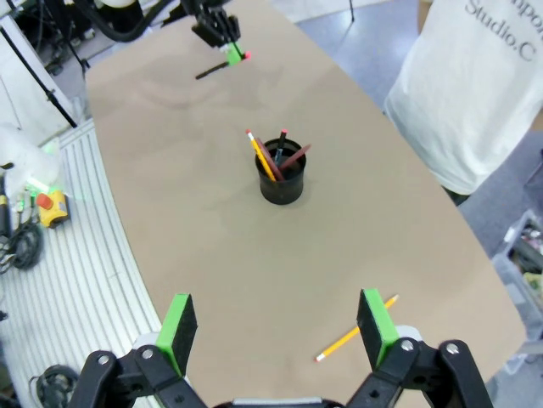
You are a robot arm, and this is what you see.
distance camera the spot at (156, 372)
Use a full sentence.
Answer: In this image, the depth of the spot at (156, 372) is roughly 0.08 m.
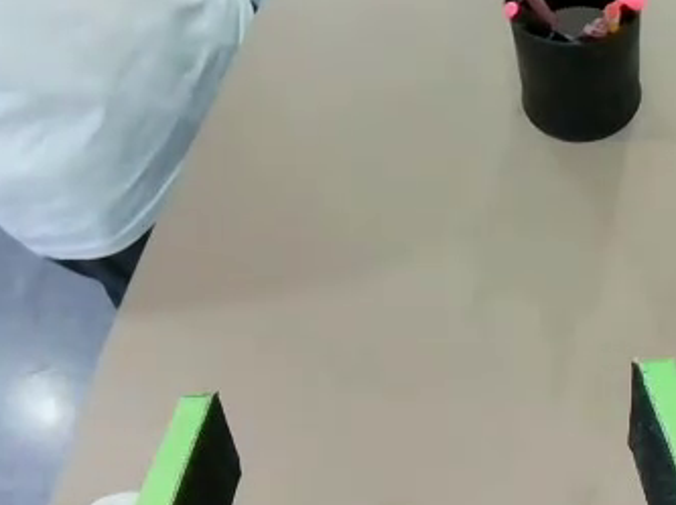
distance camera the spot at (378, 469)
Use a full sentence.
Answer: In this image, the depth of the spot at (378, 469) is roughly 0.42 m.
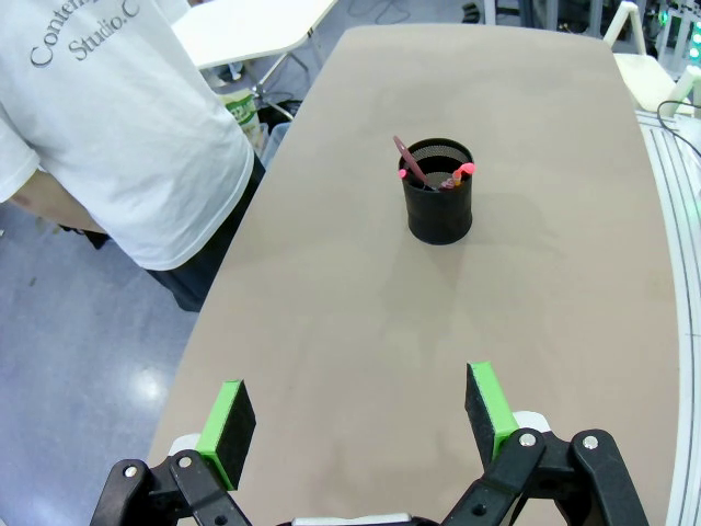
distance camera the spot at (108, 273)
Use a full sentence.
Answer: In this image, the depth of the spot at (108, 273) is roughly 1.97 m.
